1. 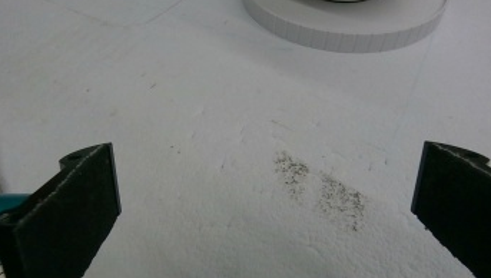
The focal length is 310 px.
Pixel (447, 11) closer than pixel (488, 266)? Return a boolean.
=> False
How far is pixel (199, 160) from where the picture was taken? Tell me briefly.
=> By my estimate, pixel (199, 160) is 16.8 cm from the camera.
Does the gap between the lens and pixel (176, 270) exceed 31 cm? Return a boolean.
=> False
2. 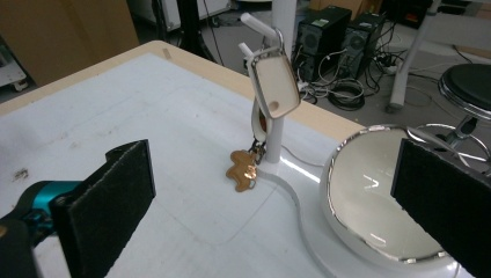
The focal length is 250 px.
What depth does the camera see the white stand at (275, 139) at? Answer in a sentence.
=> The photo places the white stand at (275, 139) at a depth of 31.6 cm.
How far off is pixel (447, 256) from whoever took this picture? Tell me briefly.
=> The photo places pixel (447, 256) at a depth of 18.8 cm.
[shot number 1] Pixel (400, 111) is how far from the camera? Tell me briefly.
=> From the lens, pixel (400, 111) is about 19.0 cm away.
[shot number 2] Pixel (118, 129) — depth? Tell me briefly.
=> Pixel (118, 129) is at a depth of 41.7 cm.
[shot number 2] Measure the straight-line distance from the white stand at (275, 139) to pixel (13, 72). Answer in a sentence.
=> Measured in 3D, the distance from the white stand at (275, 139) to pixel (13, 72) is 208.0 cm.
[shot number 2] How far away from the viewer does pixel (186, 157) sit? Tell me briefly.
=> Pixel (186, 157) is at a depth of 37.1 cm.
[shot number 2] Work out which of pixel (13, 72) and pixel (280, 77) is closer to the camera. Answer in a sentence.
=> Of pixel (13, 72) and pixel (280, 77), the shallower in depth is pixel (280, 77).
